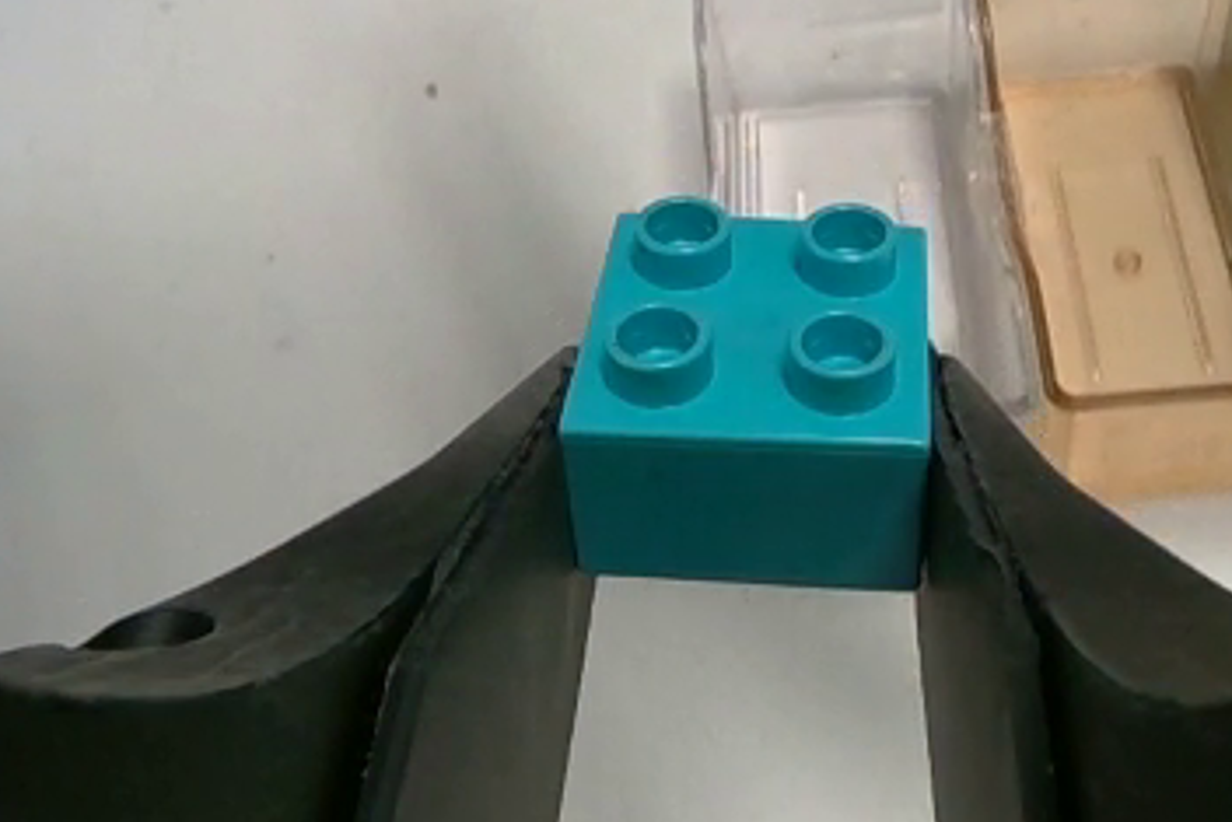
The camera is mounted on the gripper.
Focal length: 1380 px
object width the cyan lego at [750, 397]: 3.2 cm
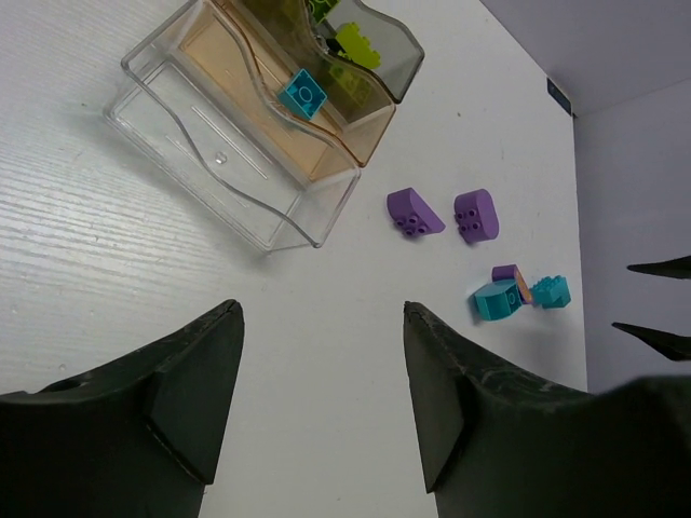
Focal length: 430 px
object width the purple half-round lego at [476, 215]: 4.7 cm
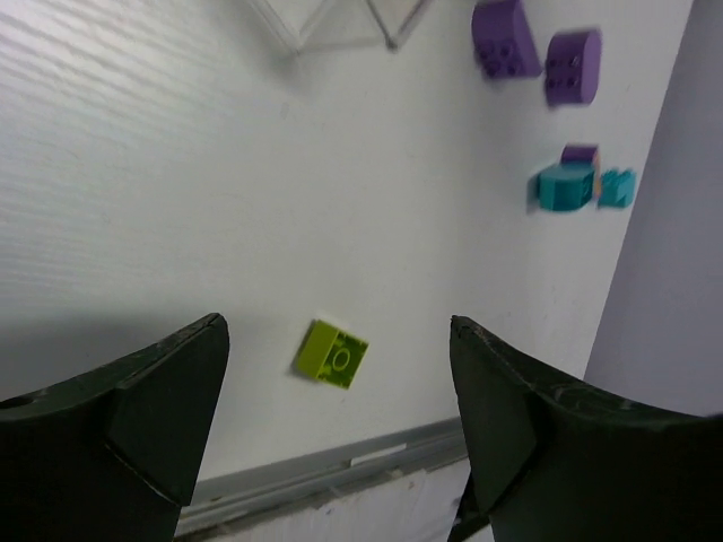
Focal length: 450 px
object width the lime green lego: 3.7 cm
